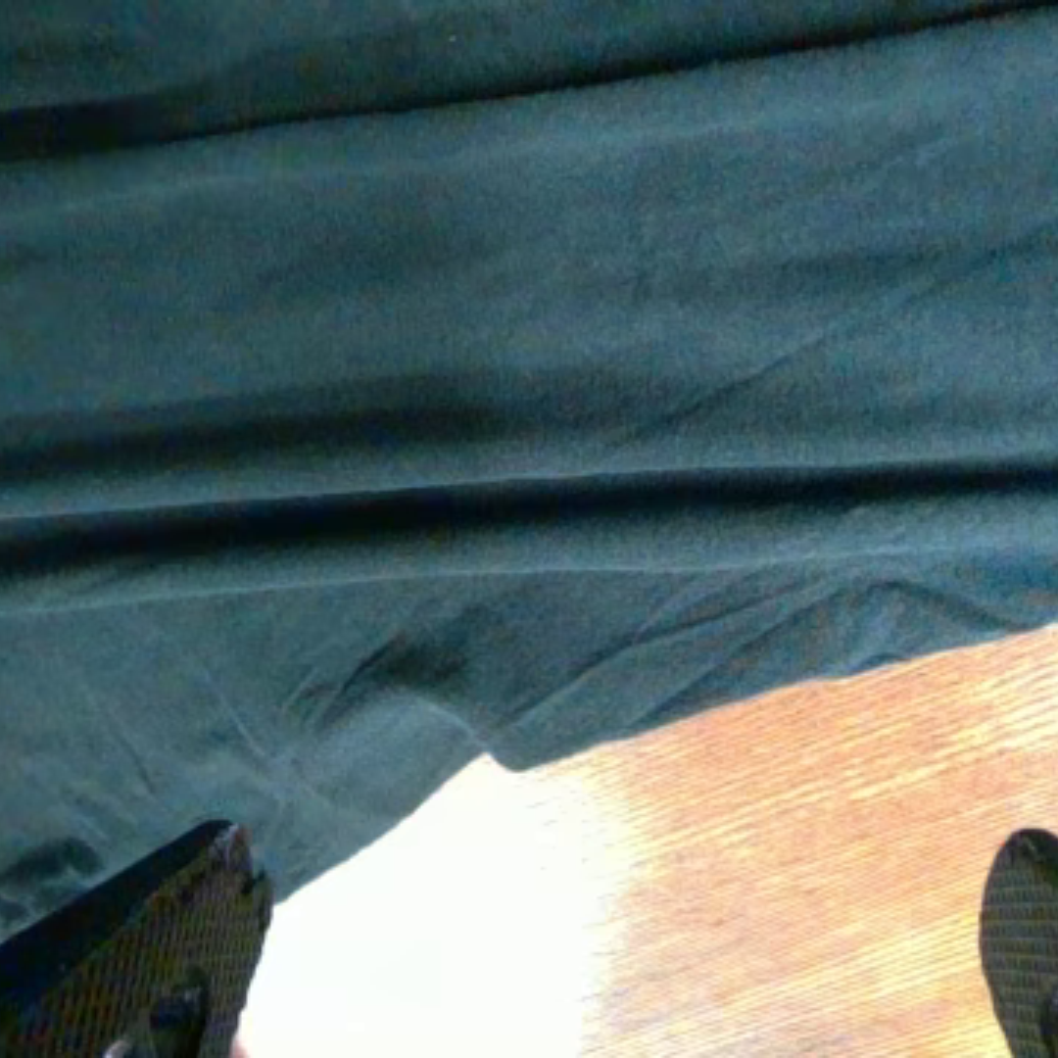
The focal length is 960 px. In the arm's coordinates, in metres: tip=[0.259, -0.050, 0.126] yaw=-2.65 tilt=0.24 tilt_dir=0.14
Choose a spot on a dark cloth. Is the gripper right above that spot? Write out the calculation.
Dark cloth: pixel (377, 392)
Spot straight below the gripper: (756, 488)
Gap right in the picture ≈ -0.092 m
Gap up in the picture ≈ 0.016 m
Picture right, in the arm's axes = (cos(yaw), sin(yaw)) = (cos(-2.65), sin(-2.65)) = (-0.882, -0.472)
Picture up, in the arm's axes = (-sin(yaw), cos(yaw)) = (0.472, -0.882)
Move = gap right × picture right + gap up × picture up = -0.092 × (-0.882, -0.472) + 0.016 × (0.472, -0.882) = (0.089, 0.029) m
New position = tip + move = (0.259, -0.050) + (0.089, 0.029) = (0.348, -0.021) m
Length of the move = √(0.089² + 0.029²) = 0.094 m
Lined up (within 0.02 m)? 0.094 ≥ 0.02, so no
